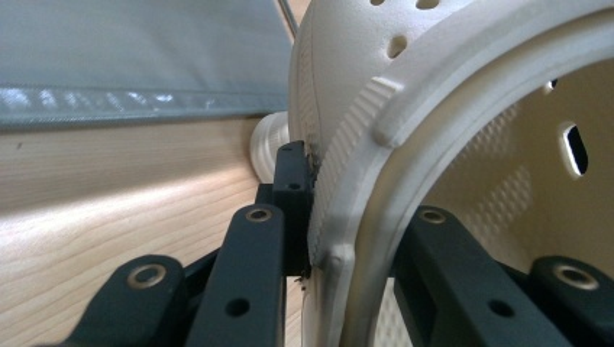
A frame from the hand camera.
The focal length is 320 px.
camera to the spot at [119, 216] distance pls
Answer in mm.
Close to 224 millimetres.
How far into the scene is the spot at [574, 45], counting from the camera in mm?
63 millimetres.
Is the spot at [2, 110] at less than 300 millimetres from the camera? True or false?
True.
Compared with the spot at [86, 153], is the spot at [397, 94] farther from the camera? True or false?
False.
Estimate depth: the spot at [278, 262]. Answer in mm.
Looks like 61 millimetres.
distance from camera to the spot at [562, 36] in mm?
Maybe 62 millimetres.
